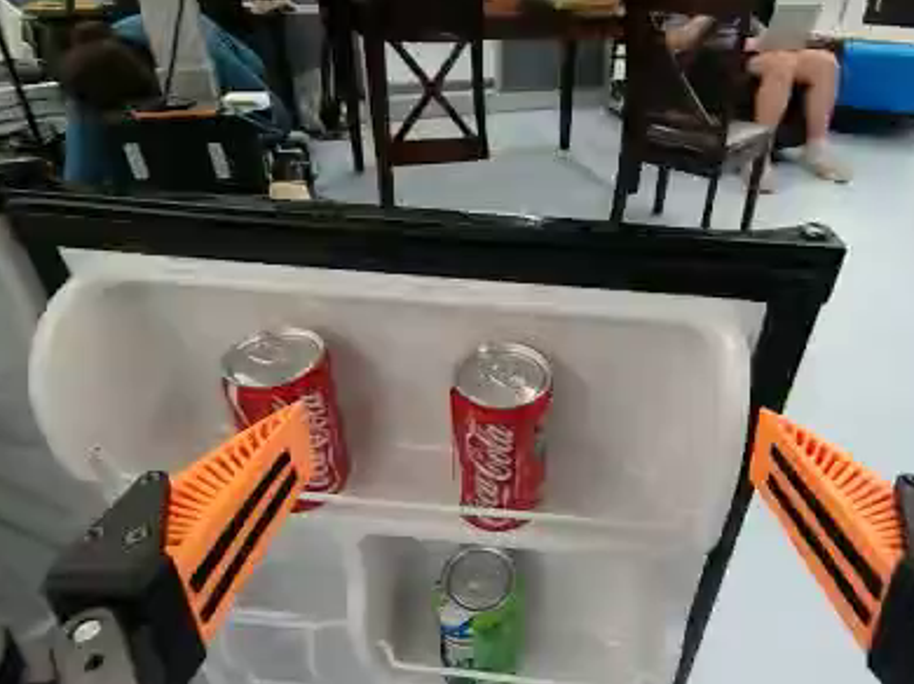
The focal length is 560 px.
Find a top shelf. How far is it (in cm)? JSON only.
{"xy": [619, 532], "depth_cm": 31.2}
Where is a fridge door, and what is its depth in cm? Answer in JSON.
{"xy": [448, 242], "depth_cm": 29.4}
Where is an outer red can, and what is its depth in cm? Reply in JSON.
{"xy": [500, 443], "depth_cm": 28.9}
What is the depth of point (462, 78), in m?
3.46
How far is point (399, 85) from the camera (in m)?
3.33
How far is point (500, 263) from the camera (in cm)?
29.7
